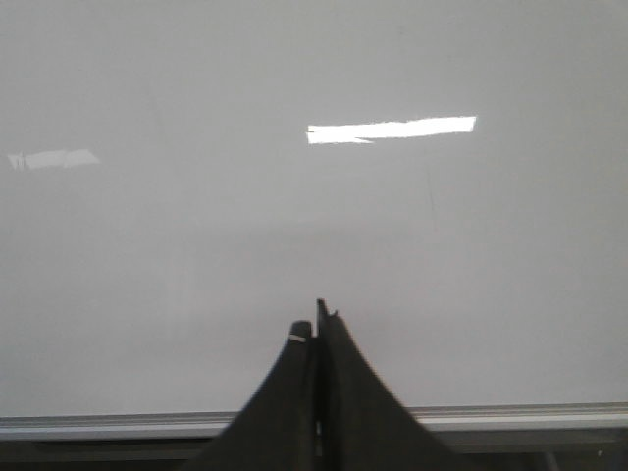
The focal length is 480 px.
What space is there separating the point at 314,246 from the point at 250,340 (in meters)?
0.088

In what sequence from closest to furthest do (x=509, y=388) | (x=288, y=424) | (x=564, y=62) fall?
1. (x=288, y=424)
2. (x=564, y=62)
3. (x=509, y=388)

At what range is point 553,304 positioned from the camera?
35.0 cm

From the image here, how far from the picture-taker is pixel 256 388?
1.209 ft

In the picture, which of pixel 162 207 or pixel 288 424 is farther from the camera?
pixel 162 207

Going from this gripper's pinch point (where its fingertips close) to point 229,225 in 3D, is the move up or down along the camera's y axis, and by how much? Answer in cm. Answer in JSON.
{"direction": "up", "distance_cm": 3.1}

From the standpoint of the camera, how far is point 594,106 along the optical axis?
1.071ft

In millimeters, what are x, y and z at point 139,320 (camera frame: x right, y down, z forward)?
(-130, 73, 371)

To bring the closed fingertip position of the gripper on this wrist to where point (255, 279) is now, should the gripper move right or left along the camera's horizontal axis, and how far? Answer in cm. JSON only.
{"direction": "left", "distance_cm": 4.4}

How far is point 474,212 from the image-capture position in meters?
0.342

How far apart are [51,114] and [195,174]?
11.3 centimetres

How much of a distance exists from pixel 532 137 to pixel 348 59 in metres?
0.136

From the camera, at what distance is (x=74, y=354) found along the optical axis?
0.382 meters

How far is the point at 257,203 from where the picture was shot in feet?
1.146

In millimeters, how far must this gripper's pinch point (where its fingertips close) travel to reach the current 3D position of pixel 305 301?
243

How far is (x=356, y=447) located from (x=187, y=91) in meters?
0.318

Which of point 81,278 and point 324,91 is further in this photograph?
point 81,278

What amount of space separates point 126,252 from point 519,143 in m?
0.293

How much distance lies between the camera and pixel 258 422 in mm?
73

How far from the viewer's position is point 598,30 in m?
0.319

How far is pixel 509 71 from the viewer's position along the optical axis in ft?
1.073

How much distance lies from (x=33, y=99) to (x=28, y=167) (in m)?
0.049

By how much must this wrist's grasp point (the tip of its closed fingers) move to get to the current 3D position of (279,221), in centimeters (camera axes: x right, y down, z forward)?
(-2.6, -3.4, 23.4)

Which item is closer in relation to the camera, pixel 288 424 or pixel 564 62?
pixel 288 424

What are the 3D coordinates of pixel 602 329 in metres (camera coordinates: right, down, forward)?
(0.210, 0.076, 0.351)

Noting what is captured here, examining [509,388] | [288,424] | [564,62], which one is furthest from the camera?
[509,388]

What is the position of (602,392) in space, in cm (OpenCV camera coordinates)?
(21.7, 12.5, 36.1)
